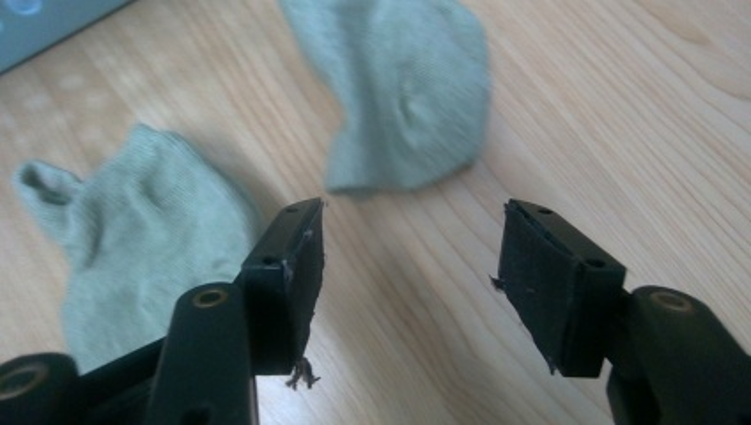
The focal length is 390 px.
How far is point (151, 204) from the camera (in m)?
0.124
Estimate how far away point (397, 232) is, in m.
0.145
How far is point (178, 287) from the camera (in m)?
0.123
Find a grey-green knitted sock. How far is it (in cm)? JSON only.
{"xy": [153, 225], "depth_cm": 12.4}
